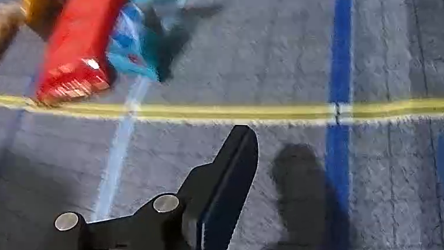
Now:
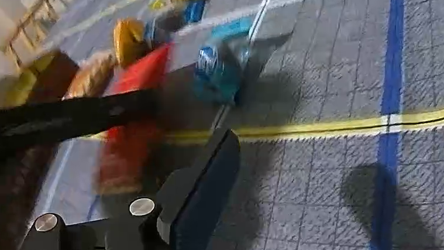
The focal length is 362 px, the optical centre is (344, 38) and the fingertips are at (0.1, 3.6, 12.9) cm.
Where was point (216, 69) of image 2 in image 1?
[138, 36]
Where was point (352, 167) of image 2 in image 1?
[297, 158]
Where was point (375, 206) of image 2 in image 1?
[326, 203]
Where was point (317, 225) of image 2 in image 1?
[259, 222]
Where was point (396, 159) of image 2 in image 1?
[348, 152]
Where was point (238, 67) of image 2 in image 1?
[162, 35]
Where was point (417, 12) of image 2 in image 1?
out of view
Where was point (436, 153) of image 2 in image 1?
[391, 148]
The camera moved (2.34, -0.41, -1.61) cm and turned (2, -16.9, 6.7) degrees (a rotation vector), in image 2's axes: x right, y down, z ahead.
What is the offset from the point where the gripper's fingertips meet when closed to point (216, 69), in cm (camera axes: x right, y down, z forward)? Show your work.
In image 1: (138, 36)
Lens distortion: too large to triangulate
Depth by eye ≈ 19.9 cm
Right of the camera ≈ -7.4 cm
Down from the camera ≈ 1.8 cm
Offset = (right, down, depth) - fingertips = (-7.4, 1.8, 19.9) - (0.1, 3.6, 12.9) = (-7.5, -1.8, 7.0) cm
Between the fingers? no
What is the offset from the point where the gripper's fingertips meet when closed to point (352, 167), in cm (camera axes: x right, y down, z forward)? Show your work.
In image 1: (297, 158)
Lens distortion: small
With the camera's turn undone = (297, 158) rotated by (-2, 16.9, -6.7) degrees = (420, 172)
Parallax in x = 420 - 352 = 68 px
Pixels from centre = 420 - 344 = 76 px
Depth = (focal length × move right - pixels from centre × move ahead) / parallax = (362 × 2.34 - 76 × (-1.61)) / 68 = (847.08 - (-122.36)) / 68 = 969.44 / 68 = 14.3 cm
Right of the camera ≈ 0.3 cm
Down from the camera ≈ 5.3 cm
Offset = (right, down, depth) - fingertips = (0.3, 5.3, 14.3) - (0.1, 3.6, 12.9) = (0.2, 1.7, 1.4) cm
Between the fingers? no
